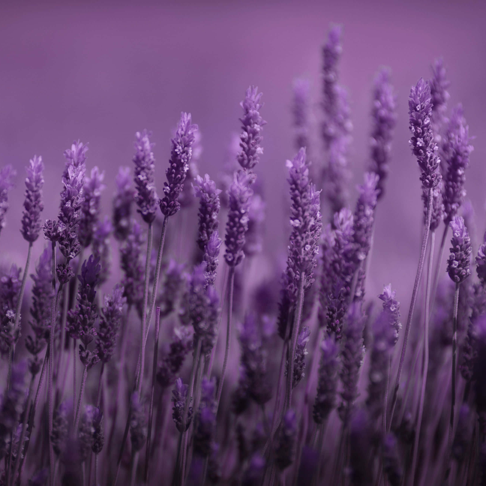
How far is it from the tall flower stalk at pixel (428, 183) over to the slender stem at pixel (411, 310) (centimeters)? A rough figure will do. 6cm
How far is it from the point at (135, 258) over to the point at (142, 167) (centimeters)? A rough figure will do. 5cm
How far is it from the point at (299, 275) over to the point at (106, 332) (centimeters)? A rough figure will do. 9cm
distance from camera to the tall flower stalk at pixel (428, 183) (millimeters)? 251mm
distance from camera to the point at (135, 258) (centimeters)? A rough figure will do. 28cm
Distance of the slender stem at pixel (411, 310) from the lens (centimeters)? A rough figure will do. 25cm
